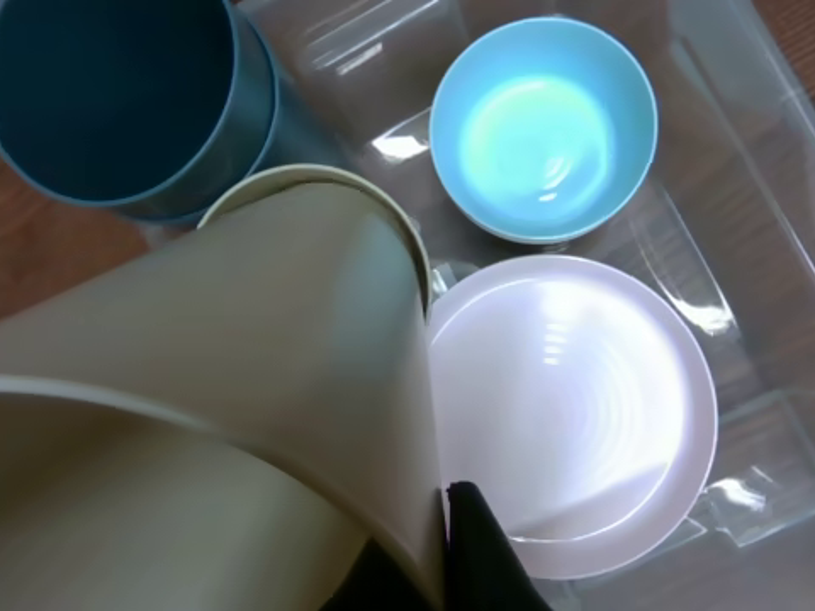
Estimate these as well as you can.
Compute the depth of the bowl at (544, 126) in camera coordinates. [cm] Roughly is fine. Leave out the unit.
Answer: 33
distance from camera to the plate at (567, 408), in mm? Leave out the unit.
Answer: 332
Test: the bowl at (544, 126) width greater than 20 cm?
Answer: nope
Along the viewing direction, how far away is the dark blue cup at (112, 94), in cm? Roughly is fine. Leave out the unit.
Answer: 21
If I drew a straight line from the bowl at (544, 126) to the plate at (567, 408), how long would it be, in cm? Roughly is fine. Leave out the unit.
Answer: 17
